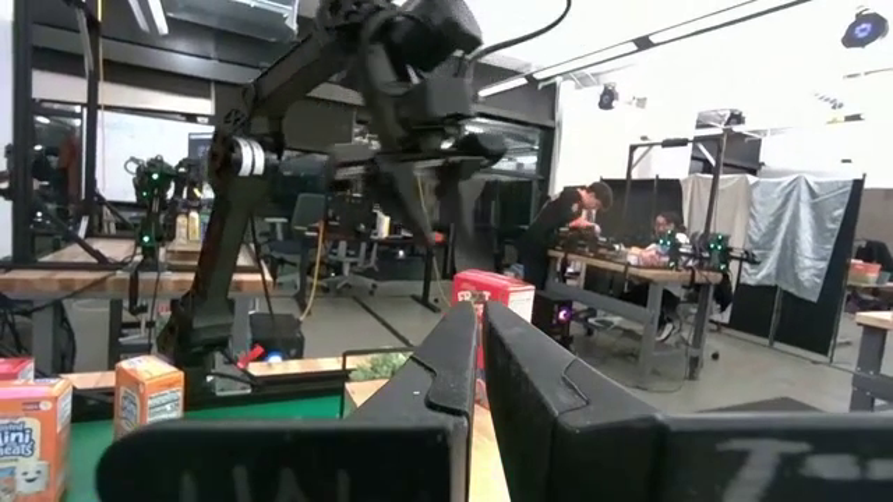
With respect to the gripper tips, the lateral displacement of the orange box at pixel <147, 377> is 28.8 centimetres to the left.
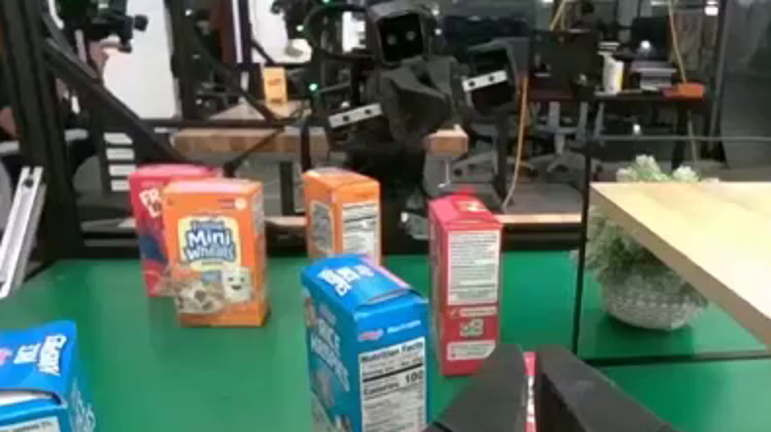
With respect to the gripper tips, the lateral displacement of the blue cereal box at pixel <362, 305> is 6.5 centimetres to the left.
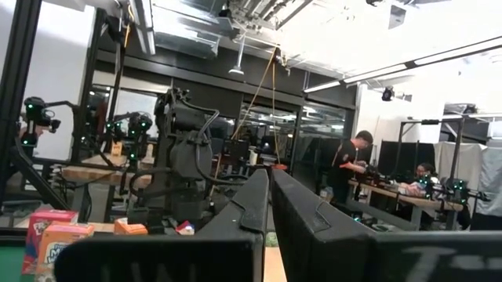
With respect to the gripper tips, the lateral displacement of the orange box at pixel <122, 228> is 23.7 centimetres to the left.
